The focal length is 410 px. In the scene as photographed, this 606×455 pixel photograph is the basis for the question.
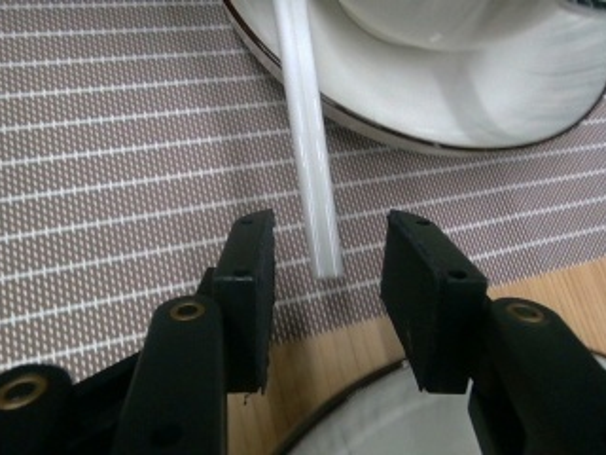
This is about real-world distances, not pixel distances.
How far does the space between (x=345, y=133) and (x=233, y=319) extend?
0.111 m

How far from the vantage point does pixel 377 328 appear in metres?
0.144

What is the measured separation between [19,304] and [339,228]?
0.106 m

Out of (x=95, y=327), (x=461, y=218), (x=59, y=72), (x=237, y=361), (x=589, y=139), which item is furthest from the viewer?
(x=589, y=139)

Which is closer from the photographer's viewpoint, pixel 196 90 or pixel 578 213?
pixel 196 90

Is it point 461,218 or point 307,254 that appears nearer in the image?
point 307,254

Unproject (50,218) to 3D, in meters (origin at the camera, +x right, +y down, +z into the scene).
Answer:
(-0.081, -0.003, 0.128)

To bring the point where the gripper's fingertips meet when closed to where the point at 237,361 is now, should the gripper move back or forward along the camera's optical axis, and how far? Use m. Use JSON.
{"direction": "back", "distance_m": 0.036}

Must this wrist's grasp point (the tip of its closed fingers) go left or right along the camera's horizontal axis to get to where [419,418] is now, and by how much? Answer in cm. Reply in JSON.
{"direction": "right", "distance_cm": 2.3}

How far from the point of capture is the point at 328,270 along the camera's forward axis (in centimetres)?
11.7

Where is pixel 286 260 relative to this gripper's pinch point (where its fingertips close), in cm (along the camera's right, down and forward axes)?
(-1.1, 0.5, 3.1)

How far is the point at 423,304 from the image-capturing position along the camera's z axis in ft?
0.263

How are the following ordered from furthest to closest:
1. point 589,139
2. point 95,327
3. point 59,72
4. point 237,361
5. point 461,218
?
point 589,139 → point 461,218 → point 59,72 → point 95,327 → point 237,361

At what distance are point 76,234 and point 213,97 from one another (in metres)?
0.070

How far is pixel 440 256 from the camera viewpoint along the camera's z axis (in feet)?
0.264

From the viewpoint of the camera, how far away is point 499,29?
131 millimetres

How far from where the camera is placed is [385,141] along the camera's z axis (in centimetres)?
14.0

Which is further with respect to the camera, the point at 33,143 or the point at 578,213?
the point at 578,213

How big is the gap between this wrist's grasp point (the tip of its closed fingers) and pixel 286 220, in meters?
0.038

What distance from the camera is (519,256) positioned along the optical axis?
0.553 ft

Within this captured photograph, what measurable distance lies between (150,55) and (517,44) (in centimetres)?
16.2

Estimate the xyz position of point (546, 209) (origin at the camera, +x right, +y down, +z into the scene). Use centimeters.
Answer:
(10.5, -0.8, 18.0)

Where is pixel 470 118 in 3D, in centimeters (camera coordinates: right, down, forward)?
(6.9, -4.5, 17.1)

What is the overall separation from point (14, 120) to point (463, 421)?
163mm

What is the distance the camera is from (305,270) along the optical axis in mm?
144

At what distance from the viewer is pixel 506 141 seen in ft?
0.491

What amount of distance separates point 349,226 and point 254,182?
3.8 cm
